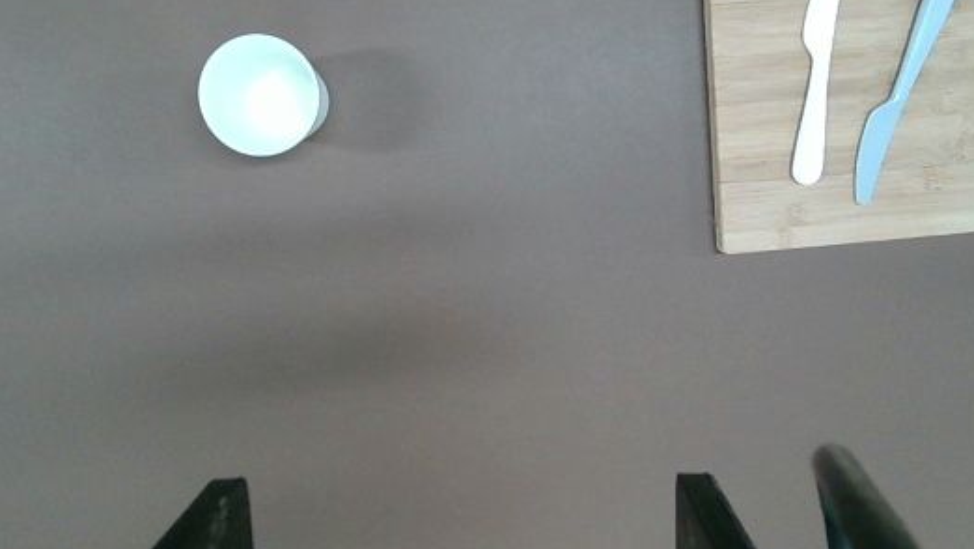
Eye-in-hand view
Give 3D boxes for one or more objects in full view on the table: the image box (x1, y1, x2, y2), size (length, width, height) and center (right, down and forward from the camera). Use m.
- white plastic object: [198, 34, 330, 157]; [0.076, 0.074, 0.073]; [-0.151, -0.122, 0.500] m

